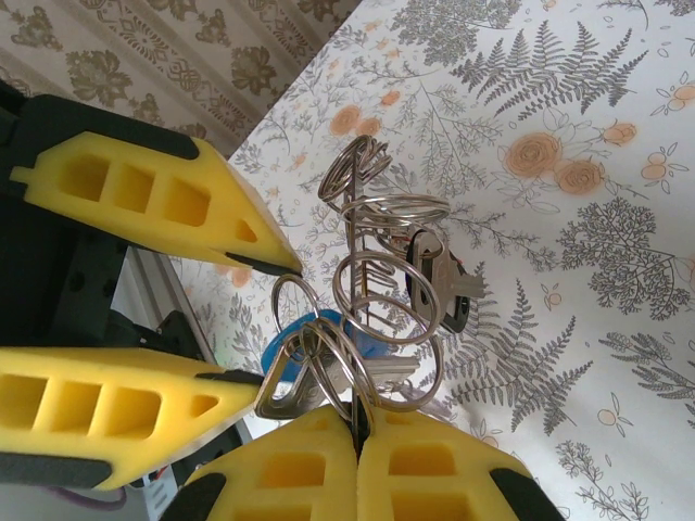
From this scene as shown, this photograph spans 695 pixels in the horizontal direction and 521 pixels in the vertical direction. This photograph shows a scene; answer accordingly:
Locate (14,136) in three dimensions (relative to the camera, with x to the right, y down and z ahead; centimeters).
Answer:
(-7.8, -2.9, 9.7)

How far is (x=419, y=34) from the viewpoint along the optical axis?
456 millimetres

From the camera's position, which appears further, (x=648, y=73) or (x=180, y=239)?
(x=648, y=73)

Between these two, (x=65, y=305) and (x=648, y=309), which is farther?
(x=648, y=309)

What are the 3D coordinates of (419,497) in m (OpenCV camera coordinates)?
(0.009, 0.032, 0.057)

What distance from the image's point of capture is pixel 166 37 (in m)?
0.528

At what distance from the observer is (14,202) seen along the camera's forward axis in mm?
110

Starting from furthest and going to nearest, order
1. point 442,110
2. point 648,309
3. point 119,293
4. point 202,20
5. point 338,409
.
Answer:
point 119,293 → point 202,20 → point 442,110 → point 648,309 → point 338,409

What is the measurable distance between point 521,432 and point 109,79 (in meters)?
0.581

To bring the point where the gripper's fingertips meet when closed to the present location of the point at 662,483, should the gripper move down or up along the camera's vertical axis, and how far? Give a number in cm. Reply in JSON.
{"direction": "down", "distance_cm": 7.4}

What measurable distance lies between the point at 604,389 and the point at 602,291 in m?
0.058

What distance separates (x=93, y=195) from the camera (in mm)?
103

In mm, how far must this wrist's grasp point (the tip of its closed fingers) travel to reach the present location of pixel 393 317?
237

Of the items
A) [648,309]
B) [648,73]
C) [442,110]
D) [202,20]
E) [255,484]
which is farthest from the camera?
[202,20]

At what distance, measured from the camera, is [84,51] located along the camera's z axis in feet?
1.610

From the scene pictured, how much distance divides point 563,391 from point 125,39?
0.585 metres

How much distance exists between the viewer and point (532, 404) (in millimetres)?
251

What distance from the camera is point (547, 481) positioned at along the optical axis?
0.760 feet

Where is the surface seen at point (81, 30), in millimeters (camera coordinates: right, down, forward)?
(-308, -263, 480)

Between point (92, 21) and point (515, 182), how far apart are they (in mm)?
499

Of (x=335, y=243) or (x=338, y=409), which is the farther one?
(x=335, y=243)

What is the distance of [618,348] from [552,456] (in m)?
0.071

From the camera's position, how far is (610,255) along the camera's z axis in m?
0.261

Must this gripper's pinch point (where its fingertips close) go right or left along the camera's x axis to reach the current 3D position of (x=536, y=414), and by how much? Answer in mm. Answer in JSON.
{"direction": "right", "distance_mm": 109}

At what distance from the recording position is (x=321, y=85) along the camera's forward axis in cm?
52.0

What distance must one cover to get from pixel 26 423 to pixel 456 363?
24.5 cm

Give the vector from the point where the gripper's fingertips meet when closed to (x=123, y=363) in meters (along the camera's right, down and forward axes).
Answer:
(-0.054, -0.012, 0.004)
